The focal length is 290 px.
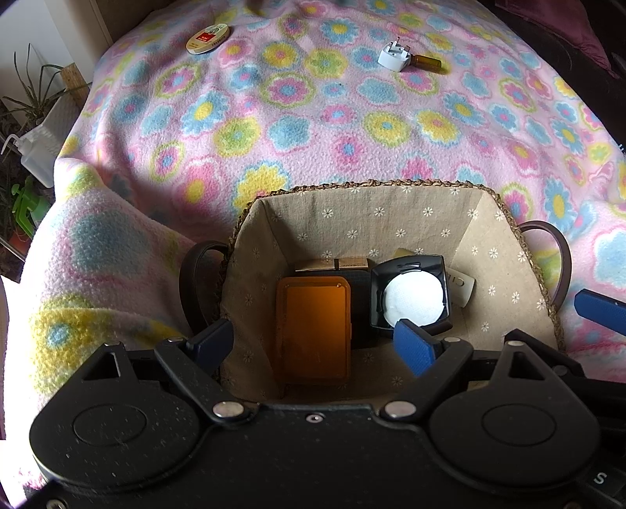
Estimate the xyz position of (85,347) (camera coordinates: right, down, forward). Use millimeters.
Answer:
(-99, 39, 92)

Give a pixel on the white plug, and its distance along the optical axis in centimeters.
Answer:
(393, 57), 32.3 centimeters

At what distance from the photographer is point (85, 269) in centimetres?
11.6

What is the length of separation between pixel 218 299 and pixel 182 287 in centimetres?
2.8

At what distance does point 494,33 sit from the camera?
391 millimetres

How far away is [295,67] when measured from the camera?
0.336 metres

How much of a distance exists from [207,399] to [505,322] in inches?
8.93

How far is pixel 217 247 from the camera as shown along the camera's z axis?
204 millimetres

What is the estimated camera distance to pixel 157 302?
15.0 cm

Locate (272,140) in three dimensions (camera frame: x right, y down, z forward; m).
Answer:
(-0.043, -0.112, 0.270)

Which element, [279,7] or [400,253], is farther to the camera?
[279,7]

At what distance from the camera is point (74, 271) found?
11.2cm

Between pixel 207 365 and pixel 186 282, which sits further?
pixel 186 282

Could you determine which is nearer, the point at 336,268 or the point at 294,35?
the point at 336,268

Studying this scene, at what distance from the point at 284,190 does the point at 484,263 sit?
0.638ft

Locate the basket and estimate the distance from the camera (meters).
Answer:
[391, 184], 0.244 meters

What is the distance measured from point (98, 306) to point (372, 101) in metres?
0.331

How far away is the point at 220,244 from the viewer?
0.680 feet

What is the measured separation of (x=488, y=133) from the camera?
0.290 m
